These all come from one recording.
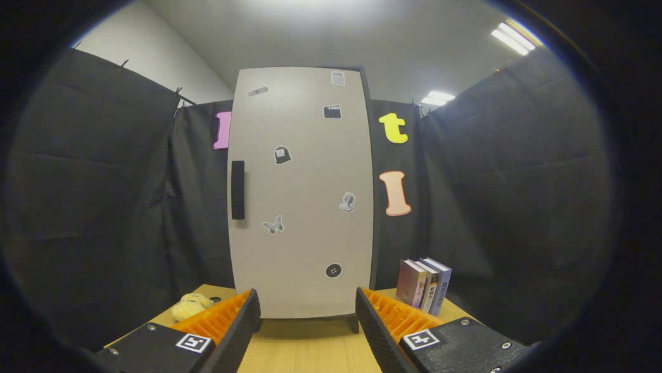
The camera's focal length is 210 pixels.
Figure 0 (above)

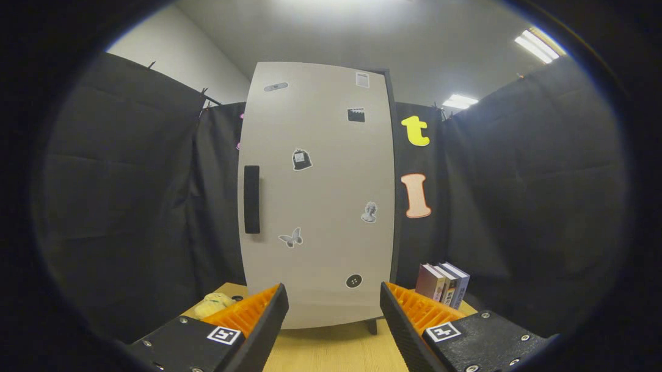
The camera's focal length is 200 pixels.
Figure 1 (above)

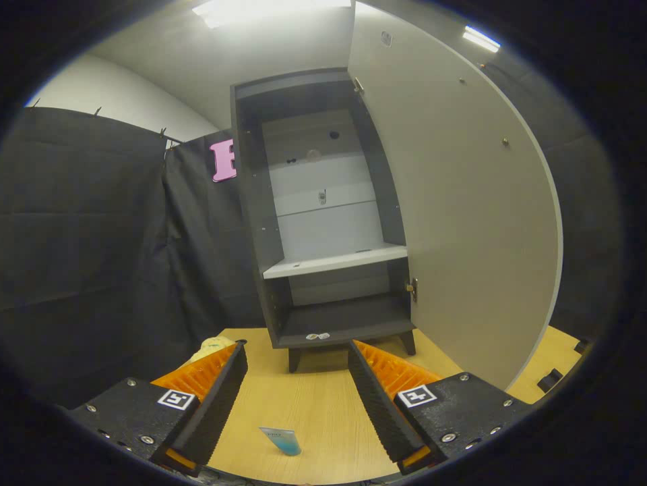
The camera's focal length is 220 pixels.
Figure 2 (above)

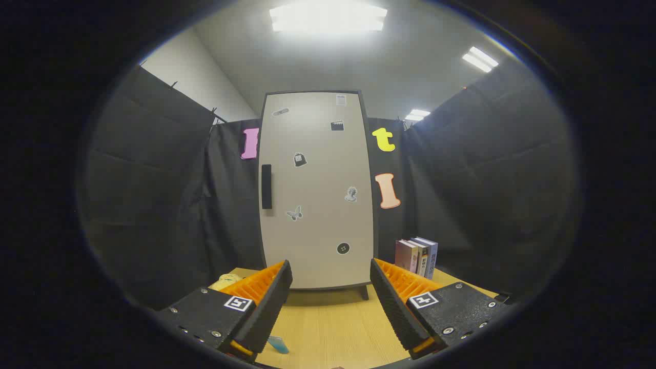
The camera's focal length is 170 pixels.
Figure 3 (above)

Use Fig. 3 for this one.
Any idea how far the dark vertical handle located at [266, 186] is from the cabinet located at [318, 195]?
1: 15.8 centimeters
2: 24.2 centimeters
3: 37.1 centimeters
1: 15.8 centimeters

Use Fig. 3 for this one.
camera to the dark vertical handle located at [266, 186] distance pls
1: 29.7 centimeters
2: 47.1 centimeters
2: 47.1 centimeters

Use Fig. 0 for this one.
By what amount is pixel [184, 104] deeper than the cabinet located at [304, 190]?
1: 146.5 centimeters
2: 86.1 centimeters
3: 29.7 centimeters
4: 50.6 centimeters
2: 86.1 centimeters

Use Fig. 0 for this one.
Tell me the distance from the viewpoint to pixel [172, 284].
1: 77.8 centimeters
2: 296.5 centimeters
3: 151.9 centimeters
1: 77.8 centimeters

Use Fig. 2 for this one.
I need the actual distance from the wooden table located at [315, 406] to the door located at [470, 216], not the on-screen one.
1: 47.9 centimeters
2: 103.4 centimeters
1: 47.9 centimeters

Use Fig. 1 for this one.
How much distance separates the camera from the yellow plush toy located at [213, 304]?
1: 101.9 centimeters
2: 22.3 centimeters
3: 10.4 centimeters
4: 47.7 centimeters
4: 47.7 centimeters

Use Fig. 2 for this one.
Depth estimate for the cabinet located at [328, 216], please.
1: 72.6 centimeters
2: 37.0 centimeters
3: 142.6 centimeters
1: 72.6 centimeters

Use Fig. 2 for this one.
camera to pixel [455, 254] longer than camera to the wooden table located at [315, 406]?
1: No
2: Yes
1: No

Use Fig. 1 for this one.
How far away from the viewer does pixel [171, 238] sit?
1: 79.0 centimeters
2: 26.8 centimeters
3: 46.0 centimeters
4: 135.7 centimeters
1: 79.0 centimeters

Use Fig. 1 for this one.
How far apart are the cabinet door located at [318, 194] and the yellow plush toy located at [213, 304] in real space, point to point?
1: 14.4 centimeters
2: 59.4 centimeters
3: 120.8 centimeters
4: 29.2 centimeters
2: 59.4 centimeters

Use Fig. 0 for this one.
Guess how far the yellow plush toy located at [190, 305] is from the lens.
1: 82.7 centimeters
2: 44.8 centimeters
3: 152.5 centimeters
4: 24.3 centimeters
2: 44.8 centimeters

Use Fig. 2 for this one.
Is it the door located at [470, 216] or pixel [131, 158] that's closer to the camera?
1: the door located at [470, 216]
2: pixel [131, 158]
1: the door located at [470, 216]

